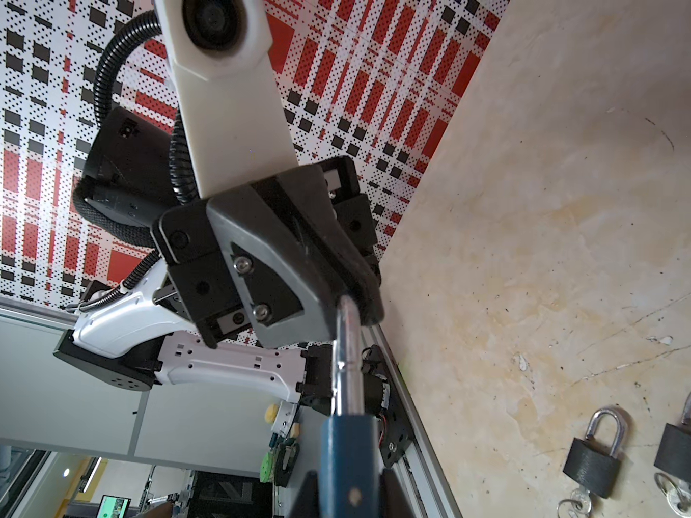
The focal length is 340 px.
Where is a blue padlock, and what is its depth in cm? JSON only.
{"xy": [348, 476], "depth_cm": 7.1}
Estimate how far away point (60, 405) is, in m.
0.831
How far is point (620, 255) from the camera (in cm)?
28.9
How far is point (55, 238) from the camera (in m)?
0.659
